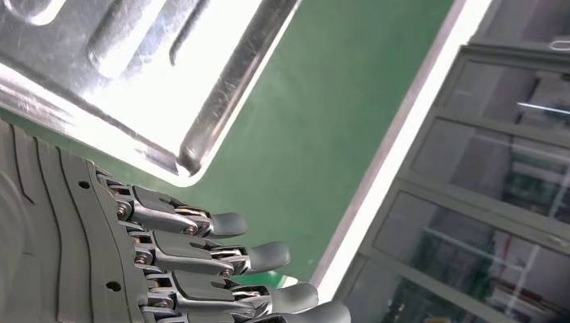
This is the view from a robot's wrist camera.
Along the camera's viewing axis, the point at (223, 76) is 24.4 centimeters out.
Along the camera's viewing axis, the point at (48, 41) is 16.5 centimeters out.
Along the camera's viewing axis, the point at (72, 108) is 18.3 centimeters out.
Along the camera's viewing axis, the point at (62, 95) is 17.7 centimeters out.
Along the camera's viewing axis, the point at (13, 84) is 16.0 centimeters out.
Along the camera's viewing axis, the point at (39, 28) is 16.1 centimeters out.
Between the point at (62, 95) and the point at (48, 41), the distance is 2.7 centimeters.
